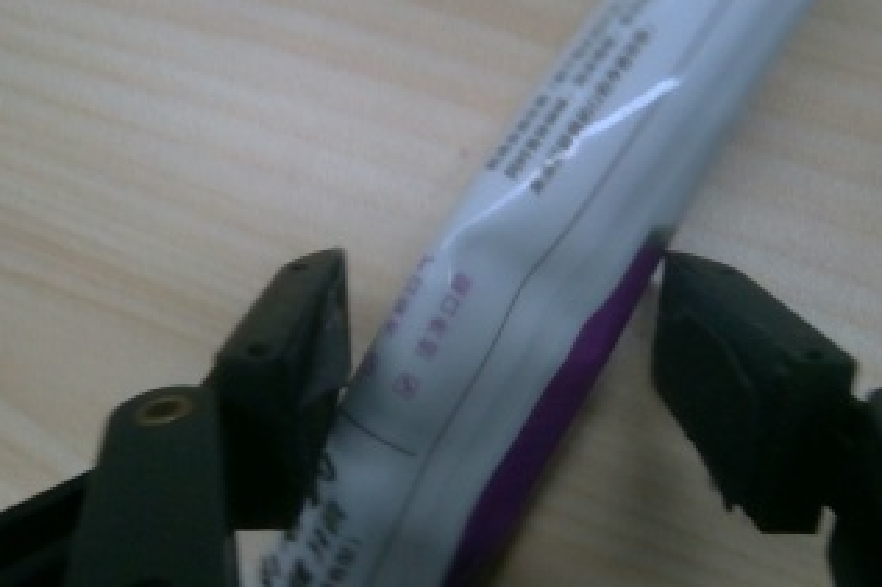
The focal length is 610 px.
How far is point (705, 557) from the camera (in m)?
0.108
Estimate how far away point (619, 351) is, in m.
0.115
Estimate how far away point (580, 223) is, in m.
0.099
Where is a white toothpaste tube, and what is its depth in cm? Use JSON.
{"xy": [491, 349], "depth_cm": 9.9}
